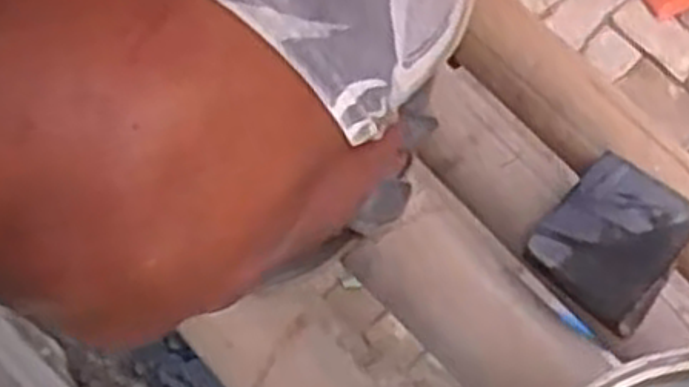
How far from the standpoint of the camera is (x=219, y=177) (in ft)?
1.07

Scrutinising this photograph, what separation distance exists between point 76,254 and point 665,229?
1.359 ft

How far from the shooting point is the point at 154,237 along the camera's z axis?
1.056 feet

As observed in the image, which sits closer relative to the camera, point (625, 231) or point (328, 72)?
point (328, 72)

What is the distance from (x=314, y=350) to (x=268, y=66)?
1.204ft

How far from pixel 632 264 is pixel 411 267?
129mm

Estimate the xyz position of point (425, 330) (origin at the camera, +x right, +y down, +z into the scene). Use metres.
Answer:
(0.049, 0.083, 0.690)

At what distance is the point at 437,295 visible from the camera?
67.8 cm

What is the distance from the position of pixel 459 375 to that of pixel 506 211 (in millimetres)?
105

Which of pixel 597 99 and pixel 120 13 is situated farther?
pixel 597 99

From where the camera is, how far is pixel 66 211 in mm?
311

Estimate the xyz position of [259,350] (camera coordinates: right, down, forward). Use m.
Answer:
(-0.051, 0.093, 0.681)

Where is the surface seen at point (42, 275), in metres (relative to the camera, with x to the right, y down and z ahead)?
(-0.085, 0.023, 0.324)

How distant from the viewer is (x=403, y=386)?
682 mm

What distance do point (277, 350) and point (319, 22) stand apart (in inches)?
14.09

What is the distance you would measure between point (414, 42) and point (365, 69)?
3.5cm

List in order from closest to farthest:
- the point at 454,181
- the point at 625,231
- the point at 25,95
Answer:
the point at 25,95, the point at 625,231, the point at 454,181

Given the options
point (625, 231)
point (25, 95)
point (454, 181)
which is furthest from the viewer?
point (454, 181)

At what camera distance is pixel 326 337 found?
27.05 inches

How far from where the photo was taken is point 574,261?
2.110 feet

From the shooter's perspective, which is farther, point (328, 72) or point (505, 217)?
point (505, 217)

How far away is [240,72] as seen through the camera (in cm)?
33.3

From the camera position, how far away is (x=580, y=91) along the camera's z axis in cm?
70.5
